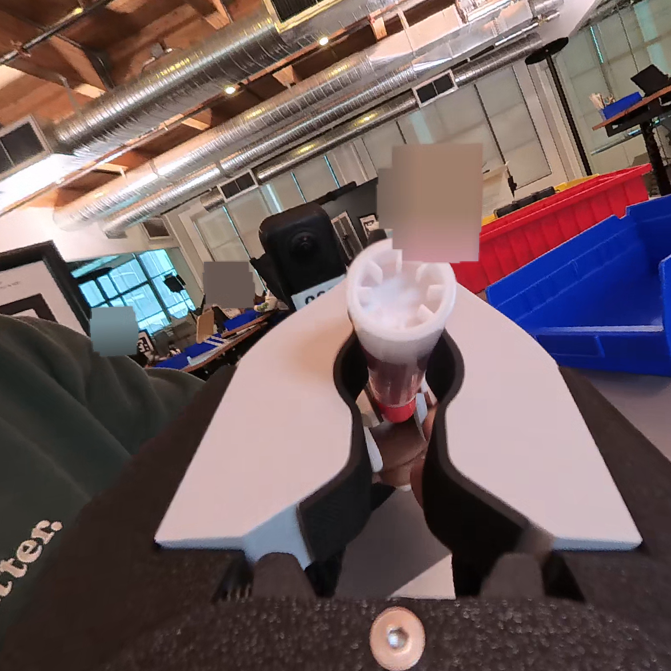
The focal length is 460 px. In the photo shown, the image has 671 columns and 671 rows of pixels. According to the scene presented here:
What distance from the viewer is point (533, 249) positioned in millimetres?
833

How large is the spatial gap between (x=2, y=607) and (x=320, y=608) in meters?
0.294

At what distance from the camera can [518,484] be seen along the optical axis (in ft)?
0.224

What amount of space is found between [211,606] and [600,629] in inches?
1.78

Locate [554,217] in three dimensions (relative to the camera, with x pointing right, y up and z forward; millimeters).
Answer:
(417, 223, 809)

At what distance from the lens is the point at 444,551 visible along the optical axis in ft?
0.981

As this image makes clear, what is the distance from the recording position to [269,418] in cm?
8.5

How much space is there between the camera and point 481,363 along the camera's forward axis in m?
0.092

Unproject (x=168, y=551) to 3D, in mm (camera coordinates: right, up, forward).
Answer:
(-22, -29, 67)

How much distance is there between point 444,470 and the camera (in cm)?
7.2

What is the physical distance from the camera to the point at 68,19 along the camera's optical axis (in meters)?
3.009

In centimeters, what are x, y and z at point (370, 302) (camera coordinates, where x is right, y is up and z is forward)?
(0.7, 0.6, 8.4)

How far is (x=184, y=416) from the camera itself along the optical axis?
8.8 centimetres

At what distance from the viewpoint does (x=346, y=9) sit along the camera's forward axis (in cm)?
340.1
